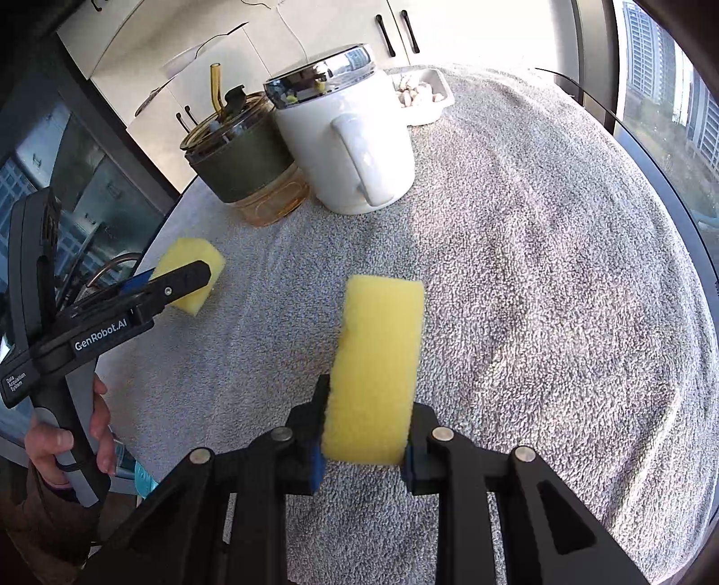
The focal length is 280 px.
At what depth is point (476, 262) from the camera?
0.150m

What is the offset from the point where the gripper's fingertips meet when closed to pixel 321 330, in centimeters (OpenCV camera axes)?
(-2.4, -2.6, 3.4)

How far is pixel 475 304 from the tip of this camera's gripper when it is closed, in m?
0.074

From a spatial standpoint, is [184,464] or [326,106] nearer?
[184,464]

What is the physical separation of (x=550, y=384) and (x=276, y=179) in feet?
0.752

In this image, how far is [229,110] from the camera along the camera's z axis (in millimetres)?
167

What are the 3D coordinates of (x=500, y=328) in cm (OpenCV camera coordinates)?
(7.2, 0.8, 12.8)

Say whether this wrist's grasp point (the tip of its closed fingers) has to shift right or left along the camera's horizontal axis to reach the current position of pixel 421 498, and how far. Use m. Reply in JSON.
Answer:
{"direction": "right", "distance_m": 0.027}

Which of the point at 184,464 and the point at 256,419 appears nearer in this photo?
the point at 184,464

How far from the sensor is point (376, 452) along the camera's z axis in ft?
0.243

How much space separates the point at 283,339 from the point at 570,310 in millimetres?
171

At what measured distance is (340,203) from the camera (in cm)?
19.3

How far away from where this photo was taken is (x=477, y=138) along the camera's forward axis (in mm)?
208

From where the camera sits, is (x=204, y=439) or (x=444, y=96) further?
(x=444, y=96)

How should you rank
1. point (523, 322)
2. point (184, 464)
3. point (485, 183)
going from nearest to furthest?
1. point (184, 464)
2. point (523, 322)
3. point (485, 183)

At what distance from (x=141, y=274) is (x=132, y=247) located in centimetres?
143.2

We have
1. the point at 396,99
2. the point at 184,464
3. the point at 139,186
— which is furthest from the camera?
the point at 139,186

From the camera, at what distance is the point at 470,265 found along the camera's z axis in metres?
0.151

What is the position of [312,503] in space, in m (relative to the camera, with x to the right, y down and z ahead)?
(-0.025, 0.097, 0.116)

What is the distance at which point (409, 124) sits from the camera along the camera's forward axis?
0.804 feet

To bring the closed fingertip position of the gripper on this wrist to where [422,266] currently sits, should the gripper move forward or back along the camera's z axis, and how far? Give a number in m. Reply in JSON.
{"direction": "forward", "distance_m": 0.032}

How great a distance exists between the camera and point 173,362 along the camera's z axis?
199mm

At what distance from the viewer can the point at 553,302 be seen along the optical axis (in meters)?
0.123

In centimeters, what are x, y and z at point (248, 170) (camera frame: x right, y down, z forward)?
(-8.4, -10.8, 17.7)

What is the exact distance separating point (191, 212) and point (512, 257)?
0.415m

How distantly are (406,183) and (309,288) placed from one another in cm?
10.8

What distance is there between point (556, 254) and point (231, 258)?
0.259 metres
